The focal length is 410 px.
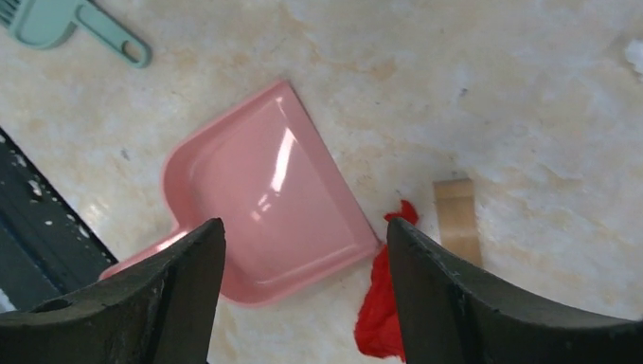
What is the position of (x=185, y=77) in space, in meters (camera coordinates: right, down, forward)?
(-0.111, -0.086, 0.330)

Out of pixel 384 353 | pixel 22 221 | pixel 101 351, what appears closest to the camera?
pixel 101 351

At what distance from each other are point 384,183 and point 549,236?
11.7 centimetres

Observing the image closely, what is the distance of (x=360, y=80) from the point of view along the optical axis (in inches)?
11.69

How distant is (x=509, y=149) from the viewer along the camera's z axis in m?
0.278

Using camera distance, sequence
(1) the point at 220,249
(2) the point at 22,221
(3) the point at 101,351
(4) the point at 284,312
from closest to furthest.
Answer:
1. (3) the point at 101,351
2. (1) the point at 220,249
3. (4) the point at 284,312
4. (2) the point at 22,221

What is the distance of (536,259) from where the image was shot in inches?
11.13

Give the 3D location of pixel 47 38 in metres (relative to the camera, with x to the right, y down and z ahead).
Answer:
(-0.246, -0.129, 0.357)

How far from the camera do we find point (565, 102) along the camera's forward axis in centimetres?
26.7

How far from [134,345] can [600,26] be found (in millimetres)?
307

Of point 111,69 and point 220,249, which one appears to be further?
point 111,69

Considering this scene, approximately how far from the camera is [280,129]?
31.5 cm

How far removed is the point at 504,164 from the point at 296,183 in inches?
5.88

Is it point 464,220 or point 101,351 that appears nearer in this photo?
point 101,351

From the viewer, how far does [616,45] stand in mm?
256

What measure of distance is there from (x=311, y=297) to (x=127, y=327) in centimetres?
26.1

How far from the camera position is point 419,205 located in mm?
297

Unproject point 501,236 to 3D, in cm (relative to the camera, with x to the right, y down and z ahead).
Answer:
(12.5, 3.8, 28.6)

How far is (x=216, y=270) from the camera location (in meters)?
0.132

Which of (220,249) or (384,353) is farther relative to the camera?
(384,353)

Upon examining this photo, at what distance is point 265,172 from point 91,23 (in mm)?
202

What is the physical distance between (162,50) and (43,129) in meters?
0.145

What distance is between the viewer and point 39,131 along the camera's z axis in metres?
0.373
